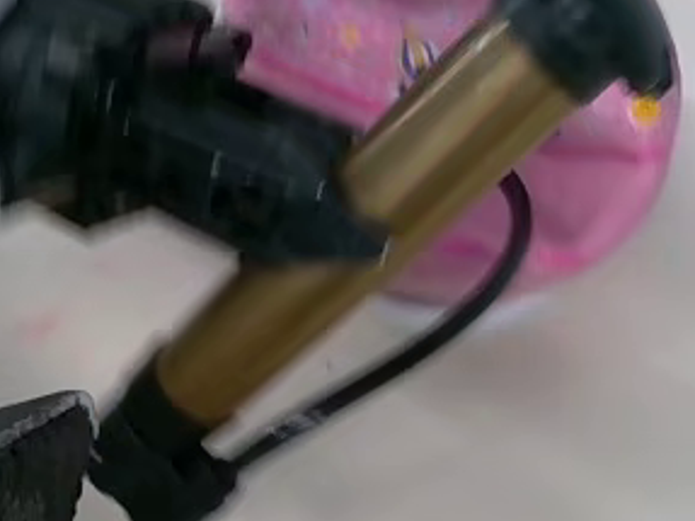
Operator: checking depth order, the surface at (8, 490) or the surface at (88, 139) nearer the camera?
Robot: the surface at (8, 490)
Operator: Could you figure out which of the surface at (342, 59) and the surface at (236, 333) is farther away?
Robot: the surface at (342, 59)
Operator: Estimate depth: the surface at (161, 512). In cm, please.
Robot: 26.1 centimeters
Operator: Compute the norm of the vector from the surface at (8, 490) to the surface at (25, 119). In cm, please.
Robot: 16.7 centimeters
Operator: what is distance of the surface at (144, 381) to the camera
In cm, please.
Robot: 25.4 centimeters
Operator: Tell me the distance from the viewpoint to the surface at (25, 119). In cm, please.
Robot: 22.7 centimeters
